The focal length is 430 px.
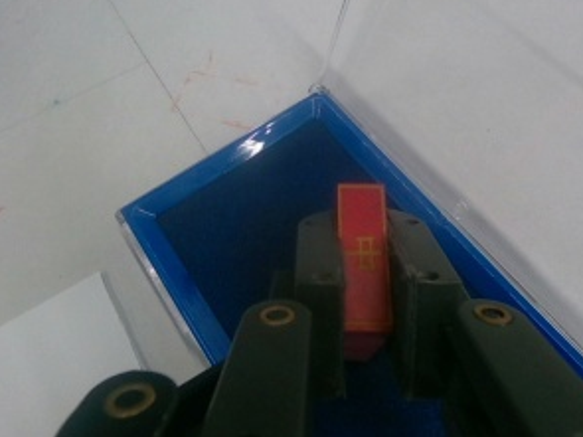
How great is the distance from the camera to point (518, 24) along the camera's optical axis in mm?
186

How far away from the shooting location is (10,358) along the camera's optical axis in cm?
14.3

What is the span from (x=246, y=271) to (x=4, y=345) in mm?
85

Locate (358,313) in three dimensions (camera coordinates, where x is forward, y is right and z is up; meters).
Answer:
(0.085, 0.014, -0.019)

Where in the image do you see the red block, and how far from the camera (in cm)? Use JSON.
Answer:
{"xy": [366, 256], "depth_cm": 9.0}

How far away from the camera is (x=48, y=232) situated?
163 mm

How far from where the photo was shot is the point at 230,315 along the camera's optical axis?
0.412ft

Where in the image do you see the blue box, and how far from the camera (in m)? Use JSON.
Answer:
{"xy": [200, 208], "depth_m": 0.142}

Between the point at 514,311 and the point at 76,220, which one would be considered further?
the point at 76,220

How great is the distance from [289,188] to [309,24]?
97 millimetres

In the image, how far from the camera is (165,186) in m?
0.14

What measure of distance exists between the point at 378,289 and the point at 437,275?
0.01 metres

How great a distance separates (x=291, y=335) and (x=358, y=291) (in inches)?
1.00

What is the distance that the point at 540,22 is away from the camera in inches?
7.29

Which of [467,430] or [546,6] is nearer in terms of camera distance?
[467,430]

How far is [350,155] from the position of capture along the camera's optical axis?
0.15 meters

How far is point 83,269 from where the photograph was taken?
15.5 centimetres

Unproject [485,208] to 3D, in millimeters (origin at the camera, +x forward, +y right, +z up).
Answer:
(149, 69, 3)

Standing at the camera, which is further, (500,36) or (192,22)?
(192,22)
